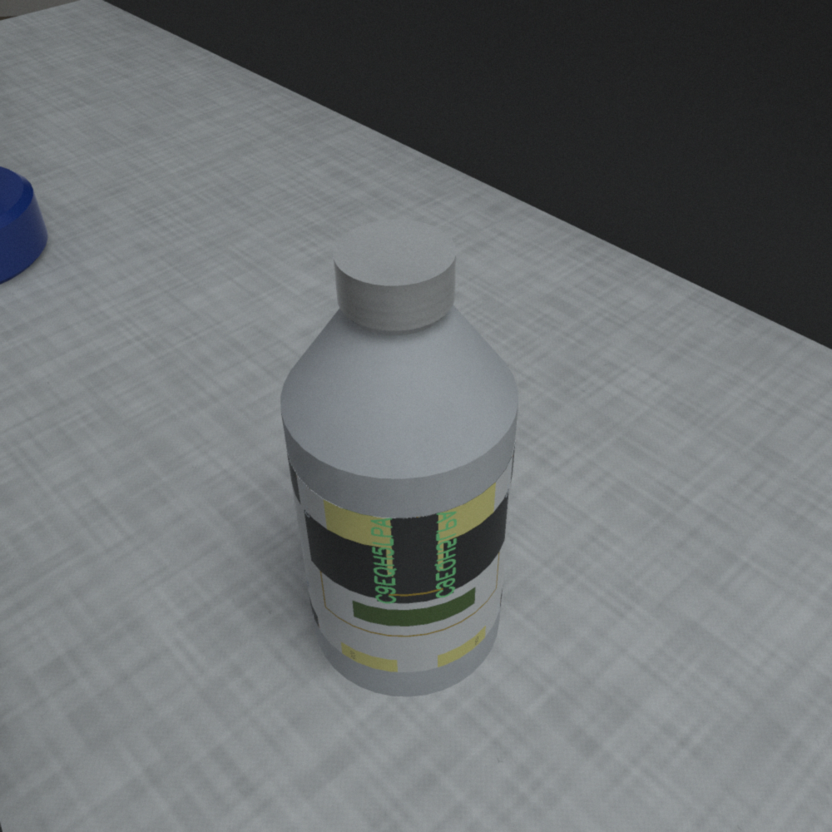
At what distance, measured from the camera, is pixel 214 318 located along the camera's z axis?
45.1cm

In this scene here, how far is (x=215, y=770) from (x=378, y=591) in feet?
0.265

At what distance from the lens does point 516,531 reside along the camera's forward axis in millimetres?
345

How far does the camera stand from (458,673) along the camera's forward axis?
0.293 m

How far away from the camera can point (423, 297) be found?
0.210 metres

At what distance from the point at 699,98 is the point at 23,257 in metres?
0.355

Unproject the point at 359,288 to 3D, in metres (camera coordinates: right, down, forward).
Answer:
(-0.013, -0.030, 0.209)

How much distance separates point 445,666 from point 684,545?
4.39 inches

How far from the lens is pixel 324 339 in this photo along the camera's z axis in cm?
23.2

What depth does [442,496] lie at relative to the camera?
23.0cm

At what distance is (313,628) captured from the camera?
31.4cm

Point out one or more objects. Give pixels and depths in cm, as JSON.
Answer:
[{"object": "bottle", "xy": [401, 467], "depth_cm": 22.3}]

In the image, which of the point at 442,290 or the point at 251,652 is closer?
the point at 442,290

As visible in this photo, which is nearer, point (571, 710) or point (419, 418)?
point (419, 418)

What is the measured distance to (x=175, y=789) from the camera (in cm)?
27.1

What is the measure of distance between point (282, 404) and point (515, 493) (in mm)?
144

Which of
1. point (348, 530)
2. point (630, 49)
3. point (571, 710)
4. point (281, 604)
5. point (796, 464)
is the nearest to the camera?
point (348, 530)

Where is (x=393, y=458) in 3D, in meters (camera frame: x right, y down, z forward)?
(-0.006, 0.011, 0.222)
